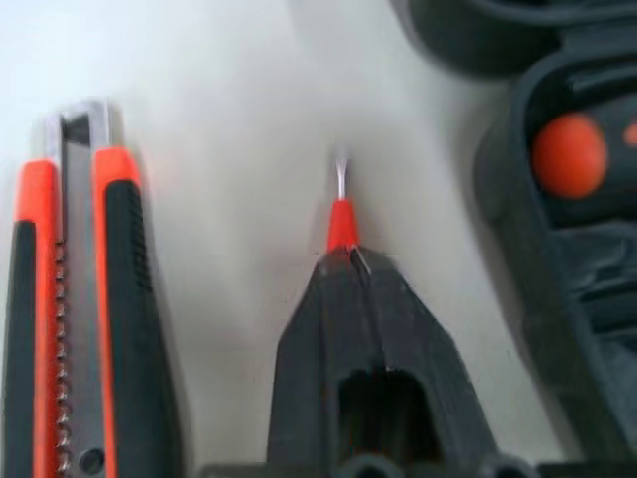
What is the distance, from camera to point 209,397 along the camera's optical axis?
97 mm

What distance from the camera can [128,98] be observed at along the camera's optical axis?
122mm

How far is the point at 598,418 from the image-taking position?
0.080 metres

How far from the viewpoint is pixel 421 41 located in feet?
0.417

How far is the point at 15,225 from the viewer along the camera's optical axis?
10.4 cm

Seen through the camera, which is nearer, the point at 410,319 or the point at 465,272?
the point at 410,319

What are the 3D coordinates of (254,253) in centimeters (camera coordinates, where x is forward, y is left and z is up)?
(10.9, 1.8, -0.3)

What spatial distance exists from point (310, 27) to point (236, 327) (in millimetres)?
101

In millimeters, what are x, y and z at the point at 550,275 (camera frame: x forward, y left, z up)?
(85, -51, -7)

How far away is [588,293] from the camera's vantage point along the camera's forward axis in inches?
3.54

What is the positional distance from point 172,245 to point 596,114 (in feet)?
0.384

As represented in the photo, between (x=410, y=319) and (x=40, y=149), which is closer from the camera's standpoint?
(x=410, y=319)

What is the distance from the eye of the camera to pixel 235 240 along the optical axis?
0.110 m

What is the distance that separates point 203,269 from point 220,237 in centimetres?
1.0

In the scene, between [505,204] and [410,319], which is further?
[505,204]

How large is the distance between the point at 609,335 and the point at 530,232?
29mm

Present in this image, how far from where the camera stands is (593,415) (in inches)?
3.20
